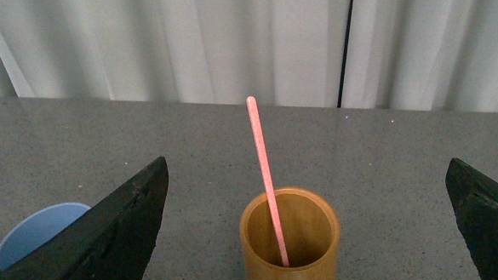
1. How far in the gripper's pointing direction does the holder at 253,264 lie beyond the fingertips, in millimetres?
80 mm or so.
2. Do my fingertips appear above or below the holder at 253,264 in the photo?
In the photo, the fingertips are above the holder at 253,264.
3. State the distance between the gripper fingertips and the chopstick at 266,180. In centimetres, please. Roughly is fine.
roughly 20 cm
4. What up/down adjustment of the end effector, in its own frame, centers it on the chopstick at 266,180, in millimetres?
Go 145 mm down.
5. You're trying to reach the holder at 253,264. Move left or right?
My answer: left.
